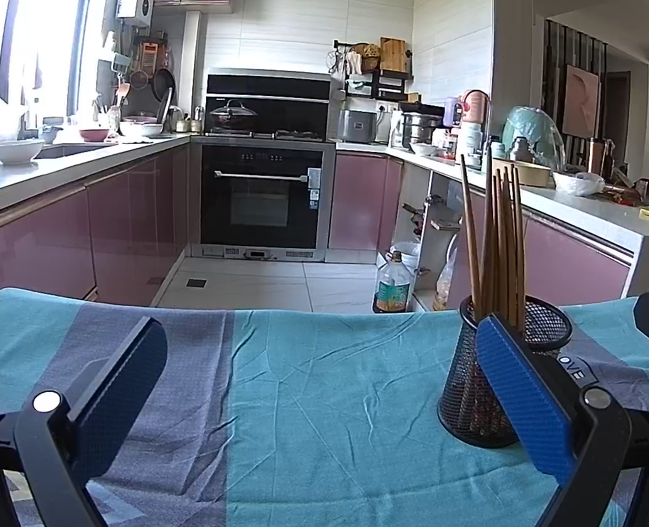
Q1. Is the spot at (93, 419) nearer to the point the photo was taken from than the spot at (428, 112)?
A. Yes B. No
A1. A

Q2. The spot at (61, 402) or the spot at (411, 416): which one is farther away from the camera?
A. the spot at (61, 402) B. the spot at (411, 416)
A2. B

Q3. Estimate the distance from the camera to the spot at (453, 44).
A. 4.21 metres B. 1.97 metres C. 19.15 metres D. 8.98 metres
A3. B

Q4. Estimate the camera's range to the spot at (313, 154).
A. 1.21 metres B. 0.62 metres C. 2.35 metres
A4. C

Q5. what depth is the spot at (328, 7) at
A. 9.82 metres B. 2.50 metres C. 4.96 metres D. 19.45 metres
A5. B

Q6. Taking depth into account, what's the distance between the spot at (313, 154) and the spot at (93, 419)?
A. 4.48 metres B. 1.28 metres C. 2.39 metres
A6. C

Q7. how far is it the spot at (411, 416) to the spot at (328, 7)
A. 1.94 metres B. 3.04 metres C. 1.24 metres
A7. B

